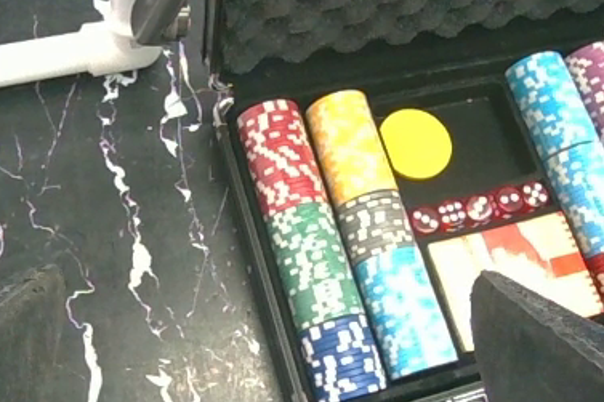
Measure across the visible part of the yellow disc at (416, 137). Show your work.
True size ≈ 4.9 cm
Endpoints: (405, 109), (431, 177)
Size in the image = √((431 − 405)² + (177 − 109)²) = 73 px
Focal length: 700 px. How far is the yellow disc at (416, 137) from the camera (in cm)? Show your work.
Distance = focal length × true size / size in the image = 700 × 4.9 / 73 = 47.0 cm
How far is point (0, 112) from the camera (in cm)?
43.8
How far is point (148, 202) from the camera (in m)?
0.429
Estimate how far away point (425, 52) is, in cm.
44.6
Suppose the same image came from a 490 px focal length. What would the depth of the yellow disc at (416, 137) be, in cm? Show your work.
Distance = focal length × true size / size in the image = 490 × 4.9 / 73 = 32.9 cm
